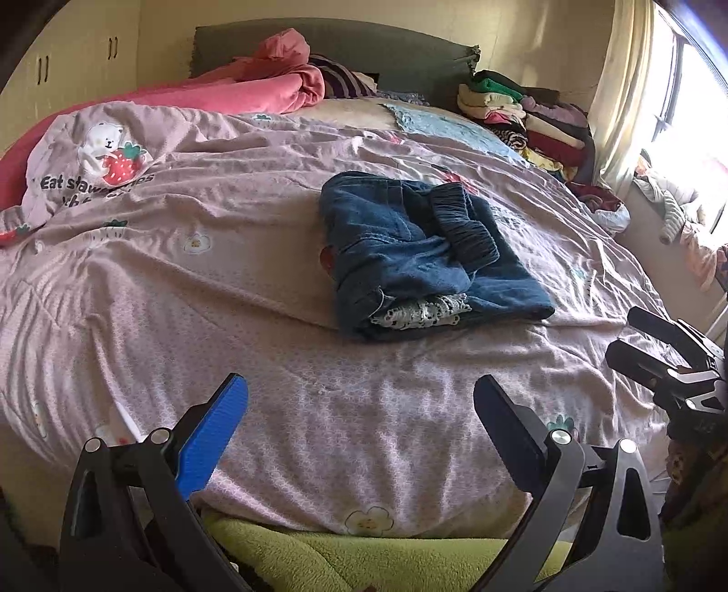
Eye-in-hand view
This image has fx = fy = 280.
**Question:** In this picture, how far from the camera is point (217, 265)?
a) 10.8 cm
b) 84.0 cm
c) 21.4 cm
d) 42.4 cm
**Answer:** c

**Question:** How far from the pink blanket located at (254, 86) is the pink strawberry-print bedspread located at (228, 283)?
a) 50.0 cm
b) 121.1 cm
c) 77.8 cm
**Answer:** c

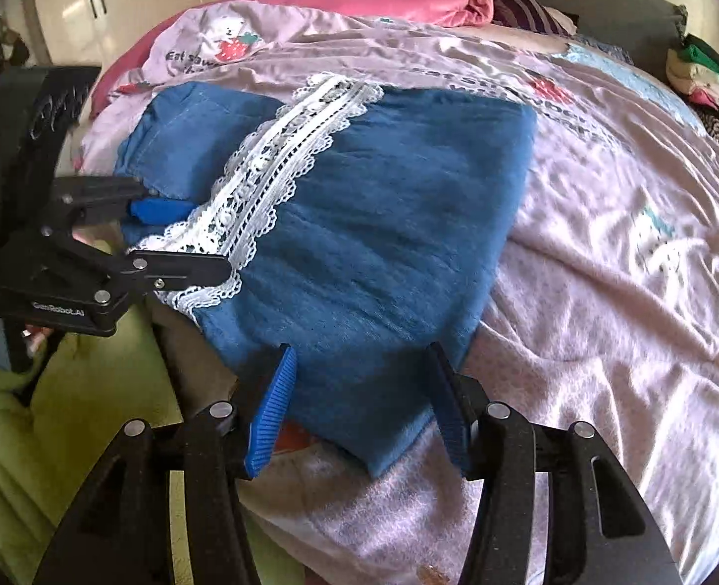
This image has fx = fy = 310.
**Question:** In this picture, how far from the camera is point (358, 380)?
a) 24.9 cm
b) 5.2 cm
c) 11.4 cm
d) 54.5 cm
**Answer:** c

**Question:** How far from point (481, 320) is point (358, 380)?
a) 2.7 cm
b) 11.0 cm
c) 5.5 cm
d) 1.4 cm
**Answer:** c

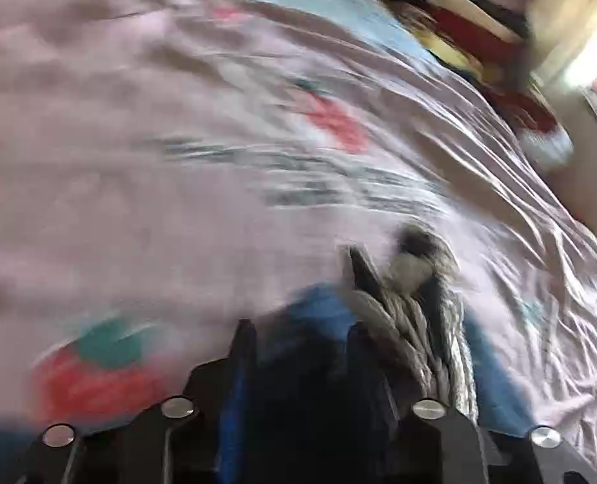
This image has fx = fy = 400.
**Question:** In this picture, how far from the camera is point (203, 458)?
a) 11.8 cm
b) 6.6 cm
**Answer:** b

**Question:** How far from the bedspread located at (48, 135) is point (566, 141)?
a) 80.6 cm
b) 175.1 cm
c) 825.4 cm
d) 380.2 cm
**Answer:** b

